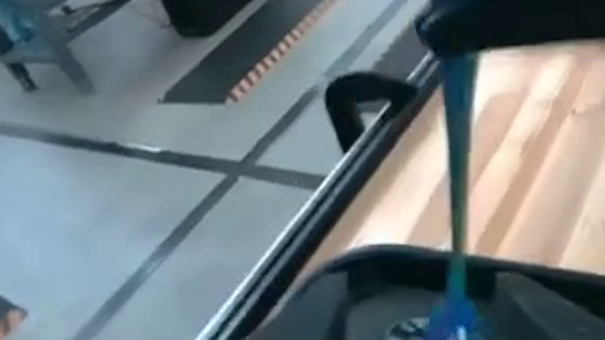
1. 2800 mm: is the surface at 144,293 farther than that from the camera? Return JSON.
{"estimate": false}
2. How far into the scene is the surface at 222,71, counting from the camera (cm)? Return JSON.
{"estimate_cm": 306.9}
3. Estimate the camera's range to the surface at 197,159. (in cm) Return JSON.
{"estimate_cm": 249.6}
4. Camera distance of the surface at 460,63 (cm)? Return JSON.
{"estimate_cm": 21.5}
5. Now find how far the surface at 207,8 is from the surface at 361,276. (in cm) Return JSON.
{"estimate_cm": 322.8}
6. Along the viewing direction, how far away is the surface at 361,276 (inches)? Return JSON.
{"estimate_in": 17.5}
